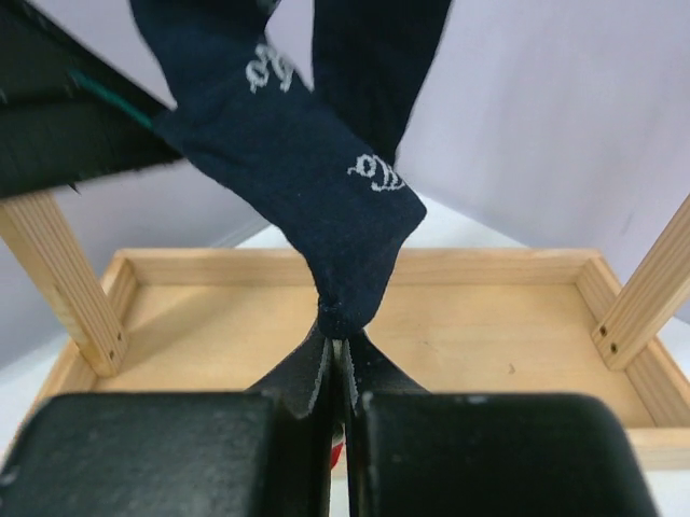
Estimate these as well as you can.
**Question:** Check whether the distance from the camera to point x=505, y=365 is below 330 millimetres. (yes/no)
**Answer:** No

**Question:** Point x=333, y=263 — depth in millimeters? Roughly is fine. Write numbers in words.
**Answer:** One hundred twelve millimetres

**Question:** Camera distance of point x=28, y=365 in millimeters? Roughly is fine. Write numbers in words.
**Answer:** Four hundred forty-seven millimetres

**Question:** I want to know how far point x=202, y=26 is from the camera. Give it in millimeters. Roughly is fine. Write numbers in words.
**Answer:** One hundred fourteen millimetres

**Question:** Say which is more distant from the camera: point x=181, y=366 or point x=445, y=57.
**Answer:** Point x=445, y=57

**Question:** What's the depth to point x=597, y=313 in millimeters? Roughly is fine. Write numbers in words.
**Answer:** Four hundred seventy-seven millimetres

